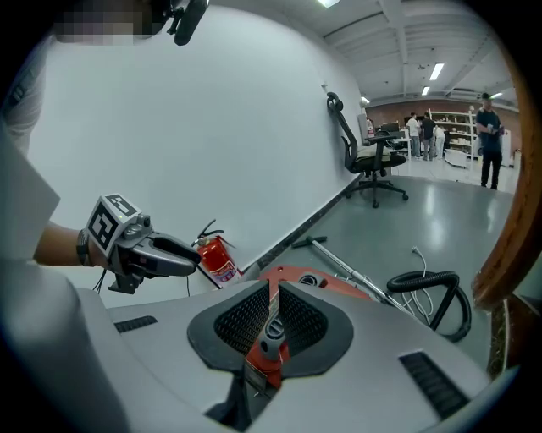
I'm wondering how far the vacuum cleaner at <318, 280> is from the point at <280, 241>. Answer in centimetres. 72.5 centimetres
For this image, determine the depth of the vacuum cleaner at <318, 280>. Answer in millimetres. 171 millimetres
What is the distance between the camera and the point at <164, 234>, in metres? 0.210 metres
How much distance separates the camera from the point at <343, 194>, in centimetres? 138.7 centimetres
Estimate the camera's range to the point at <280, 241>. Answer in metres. 0.891 metres
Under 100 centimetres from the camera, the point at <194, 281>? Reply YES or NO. YES
